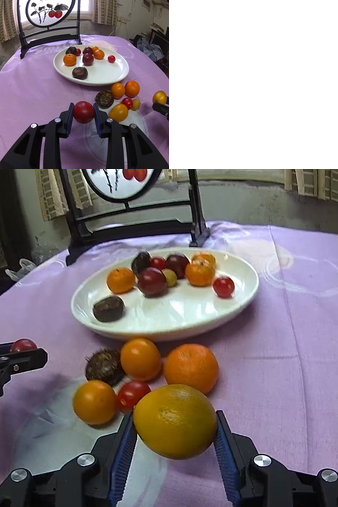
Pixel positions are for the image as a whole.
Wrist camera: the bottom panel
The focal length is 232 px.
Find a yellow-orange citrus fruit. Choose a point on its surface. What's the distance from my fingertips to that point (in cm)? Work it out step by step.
Where the fingertips would meet: pixel (177, 422), depth ~ 12.9 cm
Yellow-orange citrus fruit: pixel (174, 421), depth ~ 9.6 cm
Forward = object depth - fingertip depth = 9.6 - 12.9 = -3.3 cm
Right of the fingertips ~ -0.1 cm
Down from the fingertips ~ -1.0 cm
Straight-line distance = sqrt(forward**2 + right**2 + down**2) = sqrt((-3.3)**2 + (-0.1)**2 + (-1.0)**2) = 3.4 cm
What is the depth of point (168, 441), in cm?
9.6
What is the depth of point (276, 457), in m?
0.147
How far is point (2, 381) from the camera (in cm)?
13.0
